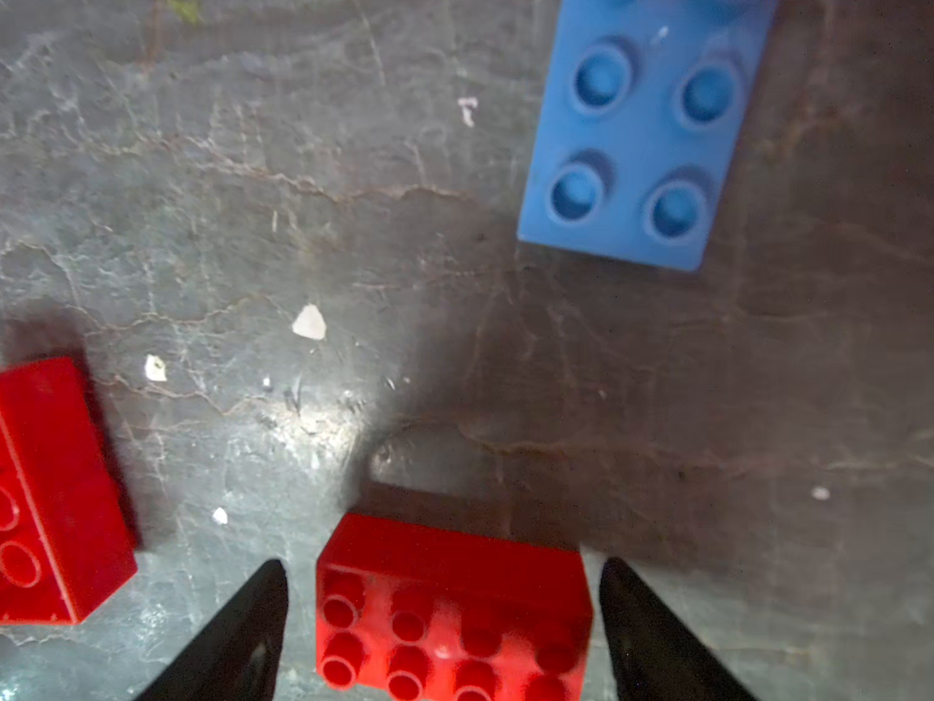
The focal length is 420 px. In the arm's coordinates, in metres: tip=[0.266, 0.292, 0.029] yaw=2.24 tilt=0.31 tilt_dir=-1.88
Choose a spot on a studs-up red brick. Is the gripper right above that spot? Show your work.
Studs-up red brick: at (455, 622)
Going straight down, the gripper lands at: (446, 586)
Gap right in the image ≈ 0.003 m
Gap up in the image ≈ -0.006 m
Image right, in the arm's axes = (cos(yaw), sin(yaw)) = (cos(2.24), sin(2.24)) = (-0.620, 0.784)
Image up, in the arm's axes = (-sin(yaw), cos(yaw)) = (-0.784, -0.620)
Move = gap right * image right + gap up * image up = 0.003 * (-0.620, 0.784) + (-0.006) * (-0.784, -0.620) = (0.003, 0.006) m
Goal = tip + move = (0.266, 0.292) + (0.003, 0.006) = (0.269, 0.298) m
Length of the move = sqrt(0.003^2 + 0.006^2) = 0.007 m
Lined up (within 0.02 m)? 0.007 < 0.02, so yes
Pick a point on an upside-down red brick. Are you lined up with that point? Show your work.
Upside-down red brick: at (17, 494)
Going straight down, the gripper lands at: (446, 586)
Gap right in the image ≈ -0.110 m
Gap up in the image ≈ 0.013 m
Image right, in the arm's axes = (cos(yaw), sin(yaw)) = (cos(2.24), sin(2.24)) = (-0.620, 0.784)
Image up, in the arm's axes = (-sin(yaw), cos(yaw)) = (-0.784, -0.620)
Move = gap right * image right + gap up * image up = -0.110 * (-0.620, 0.784) + 0.013 * (-0.784, -0.620) = (0.058, -0.094) m
Goal = tip + move = (0.266, 0.292) + (0.058, -0.094) = (0.324, 0.198) m
Length of the move = sqrt(0.058^2 + (-0.094)^2) = 0.110 m
Lined up (within 0.02 m)? 0.110 >= 0.02, so no
